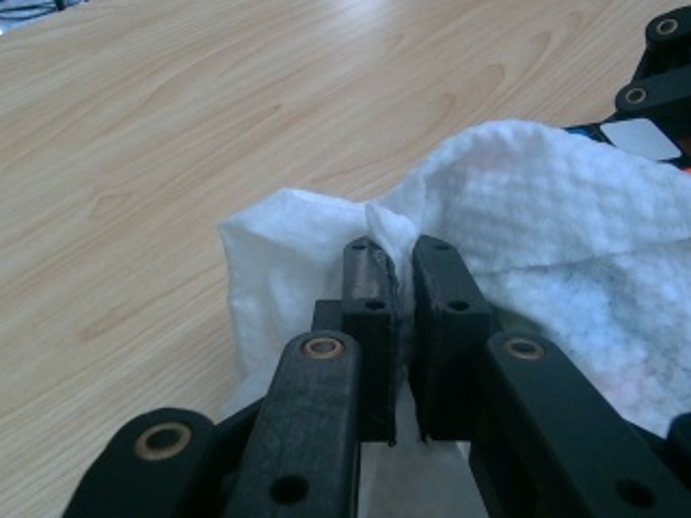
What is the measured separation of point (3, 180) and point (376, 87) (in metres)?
0.199

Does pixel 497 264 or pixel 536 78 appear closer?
pixel 497 264

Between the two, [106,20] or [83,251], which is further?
[106,20]

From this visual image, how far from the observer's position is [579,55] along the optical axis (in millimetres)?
277

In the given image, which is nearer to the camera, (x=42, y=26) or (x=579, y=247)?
(x=579, y=247)

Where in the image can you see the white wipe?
[586, 249]

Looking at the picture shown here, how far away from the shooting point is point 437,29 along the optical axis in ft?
0.977

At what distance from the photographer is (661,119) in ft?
0.408

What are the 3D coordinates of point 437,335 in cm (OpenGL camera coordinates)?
(1.5, -1.2, -7.6)

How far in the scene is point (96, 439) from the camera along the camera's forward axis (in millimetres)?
160

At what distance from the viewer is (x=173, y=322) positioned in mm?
184

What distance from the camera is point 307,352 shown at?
2.84 inches

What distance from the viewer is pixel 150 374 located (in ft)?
0.565

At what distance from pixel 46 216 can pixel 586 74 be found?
294mm

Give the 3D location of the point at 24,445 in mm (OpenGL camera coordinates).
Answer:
(-109, -64, -159)

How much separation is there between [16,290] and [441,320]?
0.194 m

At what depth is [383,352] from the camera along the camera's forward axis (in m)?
0.080

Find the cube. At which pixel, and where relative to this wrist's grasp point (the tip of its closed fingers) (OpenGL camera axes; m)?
[640,137], offset (0.062, 0.038, -0.001)

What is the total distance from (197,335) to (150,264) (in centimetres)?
4.3
